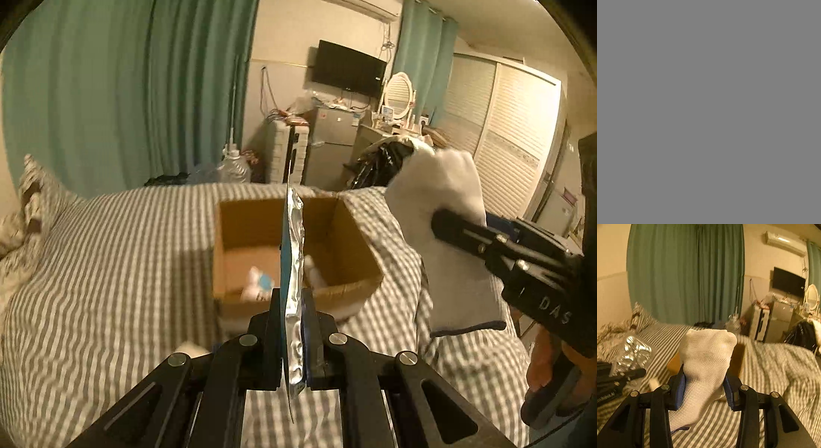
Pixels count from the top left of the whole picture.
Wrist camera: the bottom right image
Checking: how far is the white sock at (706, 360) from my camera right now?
About 9.8 cm

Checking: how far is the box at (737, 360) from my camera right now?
About 40.6 cm

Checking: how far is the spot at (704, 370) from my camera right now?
About 9.3 cm

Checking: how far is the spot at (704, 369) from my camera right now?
About 9.3 cm

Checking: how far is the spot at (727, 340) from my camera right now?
About 11.5 cm

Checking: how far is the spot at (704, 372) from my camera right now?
About 9.2 cm

